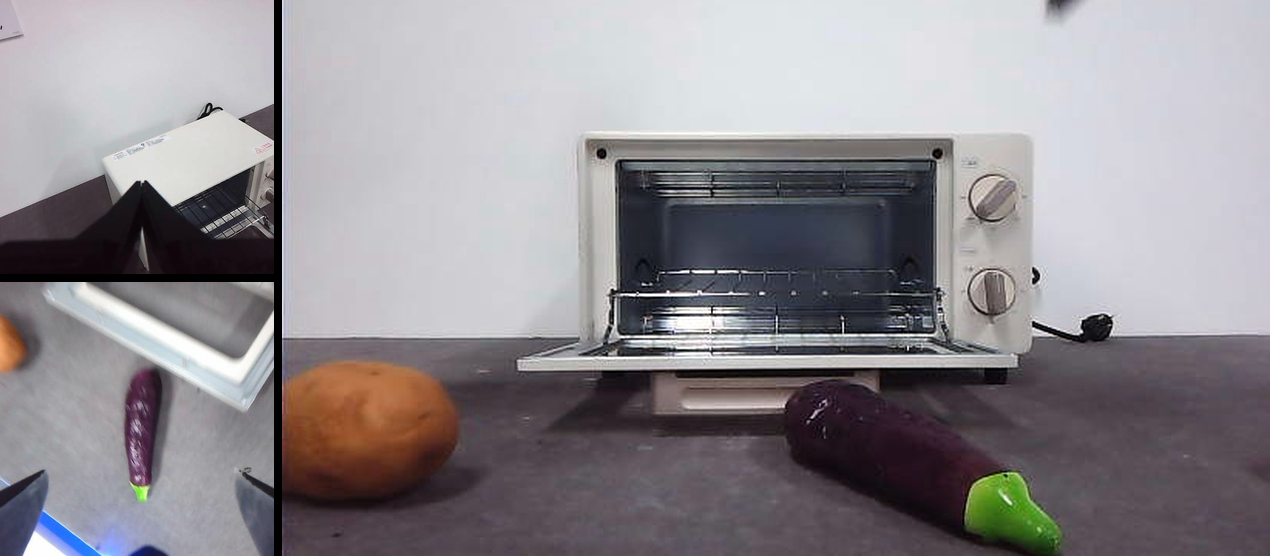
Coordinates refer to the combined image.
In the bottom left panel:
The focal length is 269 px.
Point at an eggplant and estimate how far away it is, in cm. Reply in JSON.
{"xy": [143, 432], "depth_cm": 32.0}
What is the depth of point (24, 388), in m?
0.39
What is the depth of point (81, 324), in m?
0.38
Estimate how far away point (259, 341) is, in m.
0.30
